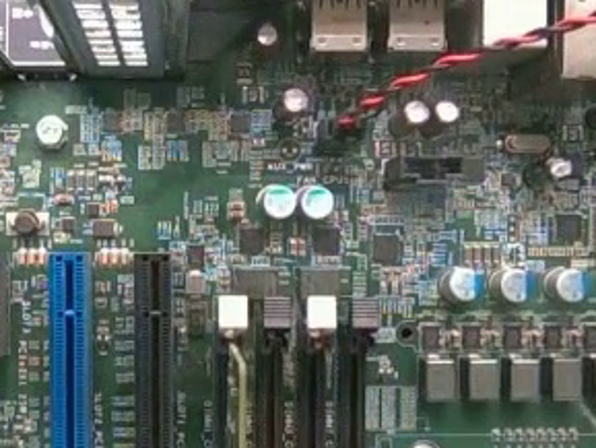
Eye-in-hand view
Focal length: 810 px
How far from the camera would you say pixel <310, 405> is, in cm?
Approximately 20.2 cm
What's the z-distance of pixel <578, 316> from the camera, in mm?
Approximately 214 mm
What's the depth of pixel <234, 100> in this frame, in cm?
Approximately 20.3 cm
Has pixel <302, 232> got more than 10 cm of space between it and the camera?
Yes
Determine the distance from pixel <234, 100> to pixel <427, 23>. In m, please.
Approximately 0.049 m
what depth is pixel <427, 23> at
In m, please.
Approximately 0.194 m
